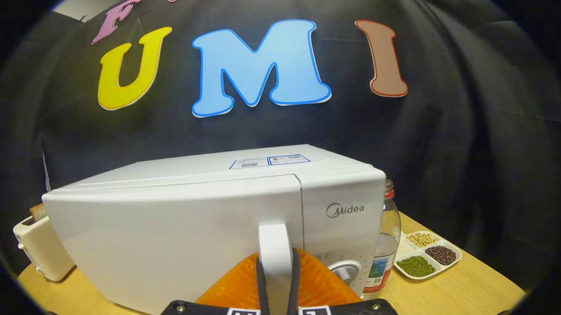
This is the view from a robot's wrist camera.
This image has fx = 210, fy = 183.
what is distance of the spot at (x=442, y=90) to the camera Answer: 48.1 centimeters from the camera.
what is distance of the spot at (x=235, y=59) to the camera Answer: 47.4 centimeters from the camera.
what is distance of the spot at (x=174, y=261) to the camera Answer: 12.7 centimeters from the camera.
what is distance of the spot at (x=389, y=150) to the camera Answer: 51.6 centimeters from the camera.
